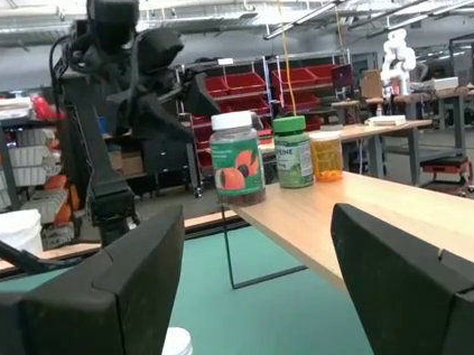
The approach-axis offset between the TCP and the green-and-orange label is 33 centimeters.
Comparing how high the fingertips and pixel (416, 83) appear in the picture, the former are lower.
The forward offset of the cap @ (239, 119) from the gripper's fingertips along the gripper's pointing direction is 36 centimeters.
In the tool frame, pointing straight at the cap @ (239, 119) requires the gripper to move down.
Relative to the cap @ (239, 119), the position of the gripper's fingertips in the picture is lower.
